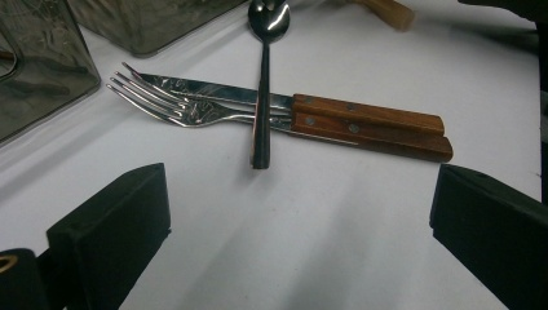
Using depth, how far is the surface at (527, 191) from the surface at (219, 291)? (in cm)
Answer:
Looks like 18.4 cm.
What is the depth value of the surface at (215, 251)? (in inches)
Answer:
Maybe 5.0 in.
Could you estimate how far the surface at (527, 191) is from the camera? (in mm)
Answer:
Approximately 166 mm.
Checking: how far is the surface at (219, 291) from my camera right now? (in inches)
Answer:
I'd estimate 4.6 in.
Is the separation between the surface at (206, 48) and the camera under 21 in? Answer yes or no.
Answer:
Yes
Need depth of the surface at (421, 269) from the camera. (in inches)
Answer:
The surface at (421, 269) sits about 5.2 in away.
